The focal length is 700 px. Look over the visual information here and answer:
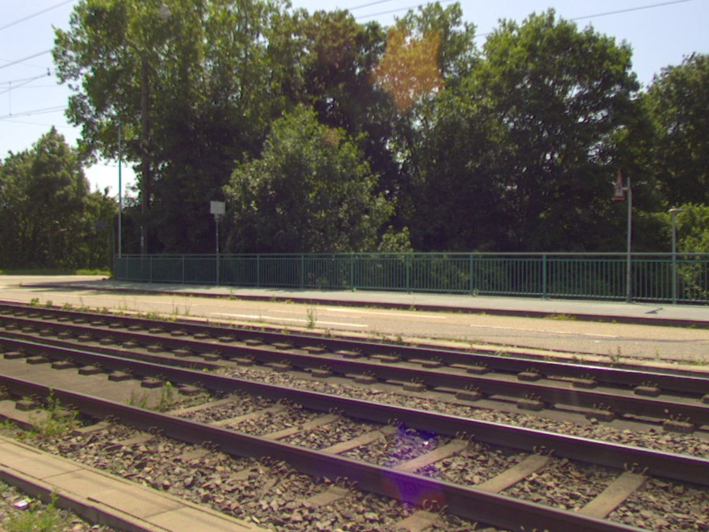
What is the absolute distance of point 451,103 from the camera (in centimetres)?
3886

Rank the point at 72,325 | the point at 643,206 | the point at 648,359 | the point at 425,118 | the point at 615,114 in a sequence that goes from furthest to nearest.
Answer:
the point at 425,118 > the point at 643,206 > the point at 615,114 > the point at 72,325 > the point at 648,359

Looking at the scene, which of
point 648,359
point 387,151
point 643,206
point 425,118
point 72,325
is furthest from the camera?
point 425,118

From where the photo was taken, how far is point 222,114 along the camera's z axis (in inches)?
1355

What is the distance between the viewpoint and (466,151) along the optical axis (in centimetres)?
3975

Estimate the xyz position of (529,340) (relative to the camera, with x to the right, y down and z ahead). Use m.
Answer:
(2.79, 1.15, 11.48)

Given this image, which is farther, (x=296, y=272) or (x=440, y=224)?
(x=440, y=224)

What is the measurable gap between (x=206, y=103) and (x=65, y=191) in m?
26.6

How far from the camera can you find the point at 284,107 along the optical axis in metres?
38.0

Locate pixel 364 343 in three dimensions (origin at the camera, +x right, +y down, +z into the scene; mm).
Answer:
(123, 1088, 10281)

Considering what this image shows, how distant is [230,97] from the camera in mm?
39632

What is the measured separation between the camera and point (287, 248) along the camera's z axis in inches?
1153

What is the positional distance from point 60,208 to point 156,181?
80.6 ft

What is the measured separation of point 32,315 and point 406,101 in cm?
2984

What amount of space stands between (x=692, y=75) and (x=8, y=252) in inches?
2171

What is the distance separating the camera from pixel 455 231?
42.0m

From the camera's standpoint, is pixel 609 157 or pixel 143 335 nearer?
pixel 143 335

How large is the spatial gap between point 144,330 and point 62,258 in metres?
56.7

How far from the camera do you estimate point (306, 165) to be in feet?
92.7

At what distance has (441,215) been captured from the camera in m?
41.9

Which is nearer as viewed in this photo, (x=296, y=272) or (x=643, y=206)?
(x=296, y=272)

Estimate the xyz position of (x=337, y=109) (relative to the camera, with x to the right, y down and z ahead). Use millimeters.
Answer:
(-1191, -10728, 49174)

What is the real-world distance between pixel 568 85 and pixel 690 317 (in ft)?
96.2
